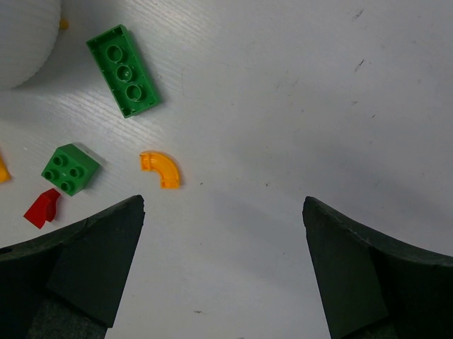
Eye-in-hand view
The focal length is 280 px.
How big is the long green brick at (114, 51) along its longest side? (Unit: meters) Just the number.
0.064
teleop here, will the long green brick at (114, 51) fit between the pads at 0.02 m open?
nope
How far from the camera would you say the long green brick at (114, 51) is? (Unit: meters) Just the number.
0.217
